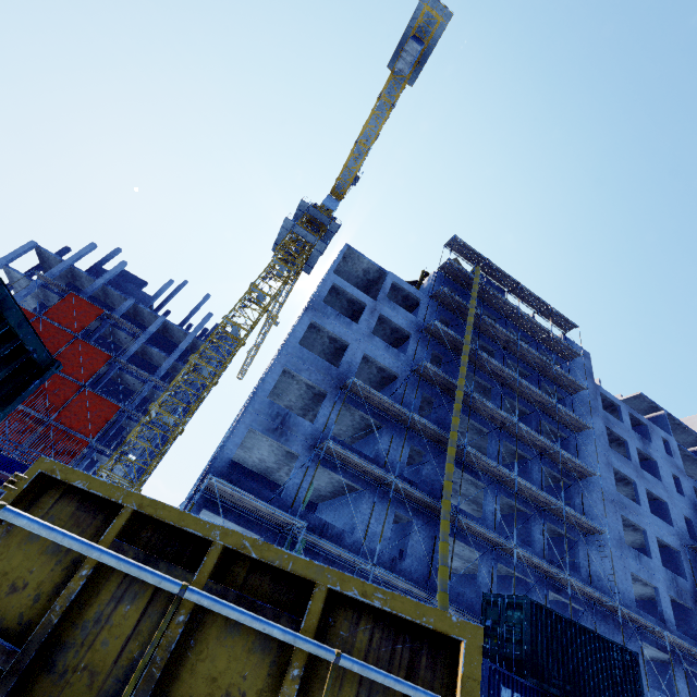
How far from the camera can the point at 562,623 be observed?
45.9 ft

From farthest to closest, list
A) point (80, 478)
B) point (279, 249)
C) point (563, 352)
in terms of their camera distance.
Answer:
1. point (279, 249)
2. point (563, 352)
3. point (80, 478)

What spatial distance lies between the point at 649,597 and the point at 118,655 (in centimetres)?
4074

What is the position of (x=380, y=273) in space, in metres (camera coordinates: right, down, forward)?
(2.62, -6.08, 28.39)

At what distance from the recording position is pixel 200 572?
238 centimetres

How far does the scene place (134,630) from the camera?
222 centimetres

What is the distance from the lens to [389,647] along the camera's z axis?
213cm

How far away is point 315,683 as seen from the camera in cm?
204

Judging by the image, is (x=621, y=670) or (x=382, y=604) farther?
(x=621, y=670)

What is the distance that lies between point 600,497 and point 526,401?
894 centimetres

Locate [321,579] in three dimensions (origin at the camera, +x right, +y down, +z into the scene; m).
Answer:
(-0.18, 1.54, 2.31)

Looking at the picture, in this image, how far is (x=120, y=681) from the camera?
2.07 meters

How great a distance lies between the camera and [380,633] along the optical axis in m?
2.18

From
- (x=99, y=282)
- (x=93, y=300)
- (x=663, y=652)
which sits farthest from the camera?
(x=93, y=300)

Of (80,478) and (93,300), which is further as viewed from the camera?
(93,300)

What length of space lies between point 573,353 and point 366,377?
24.0m

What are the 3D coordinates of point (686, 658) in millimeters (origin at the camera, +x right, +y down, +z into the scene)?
(22393, 20518, 23078)

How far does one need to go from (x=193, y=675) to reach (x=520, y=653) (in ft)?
53.0

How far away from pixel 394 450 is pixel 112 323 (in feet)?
121

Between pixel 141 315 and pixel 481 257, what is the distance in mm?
40580

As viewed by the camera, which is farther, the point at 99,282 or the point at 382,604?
the point at 99,282

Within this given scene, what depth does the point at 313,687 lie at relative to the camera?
6.64 ft

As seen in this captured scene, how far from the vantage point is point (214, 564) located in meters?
2.40
